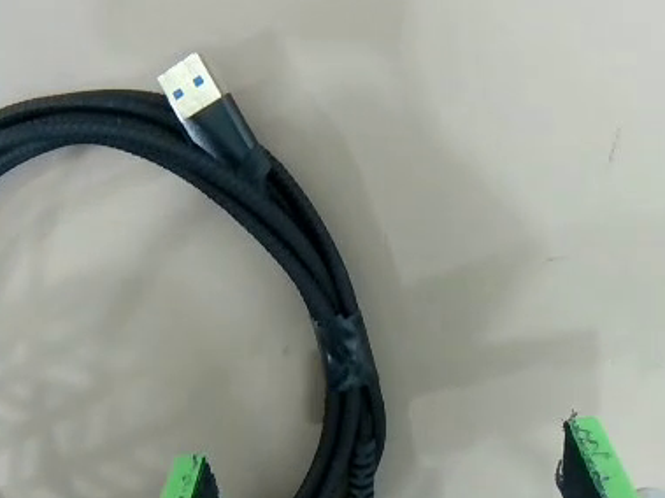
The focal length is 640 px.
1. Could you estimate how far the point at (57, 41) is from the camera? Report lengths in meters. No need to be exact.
0.15 m
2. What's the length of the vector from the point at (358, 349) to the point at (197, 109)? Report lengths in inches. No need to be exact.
3 in
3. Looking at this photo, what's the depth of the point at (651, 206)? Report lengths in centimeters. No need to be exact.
16 cm
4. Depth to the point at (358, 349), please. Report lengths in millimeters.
158 mm
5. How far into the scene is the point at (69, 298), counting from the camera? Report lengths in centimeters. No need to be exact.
17 cm
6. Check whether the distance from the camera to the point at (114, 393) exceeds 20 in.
no
